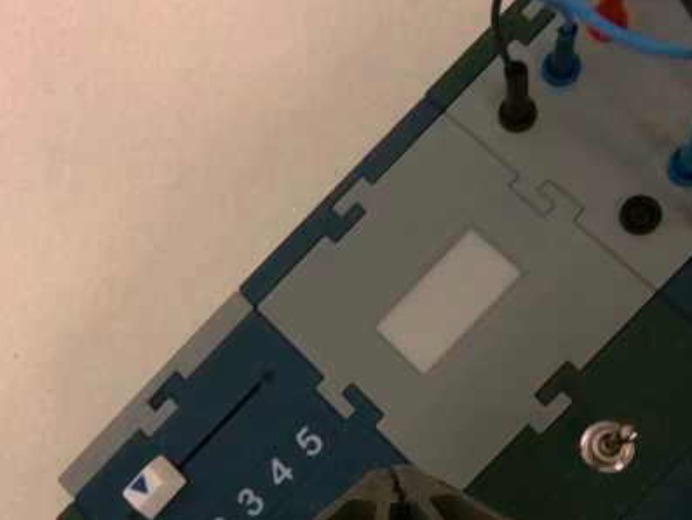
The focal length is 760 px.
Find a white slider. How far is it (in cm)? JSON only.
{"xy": [152, 487], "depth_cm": 26.9}
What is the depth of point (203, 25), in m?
0.398
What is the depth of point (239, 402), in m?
0.278
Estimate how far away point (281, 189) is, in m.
0.378
